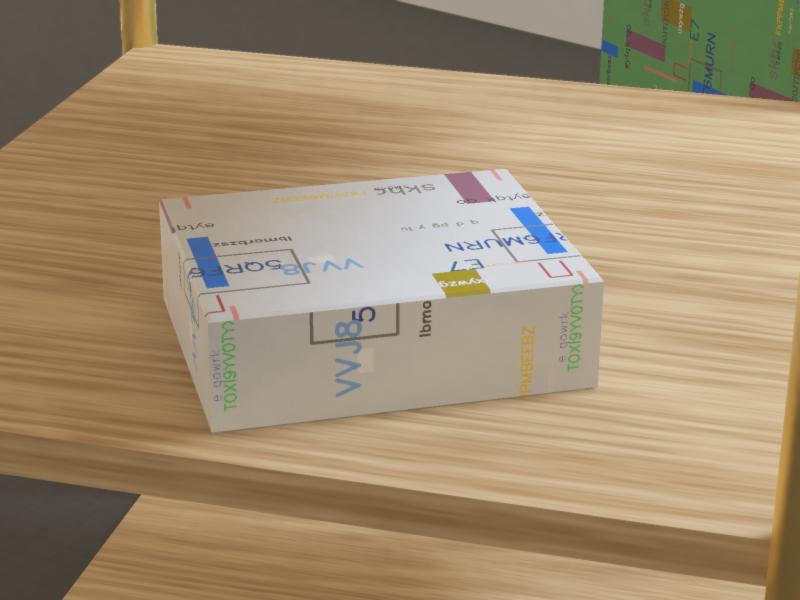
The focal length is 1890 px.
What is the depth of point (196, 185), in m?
0.577
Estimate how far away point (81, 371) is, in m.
0.464
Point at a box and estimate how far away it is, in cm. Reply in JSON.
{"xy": [375, 298], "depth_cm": 43.4}
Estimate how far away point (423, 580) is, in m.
0.710
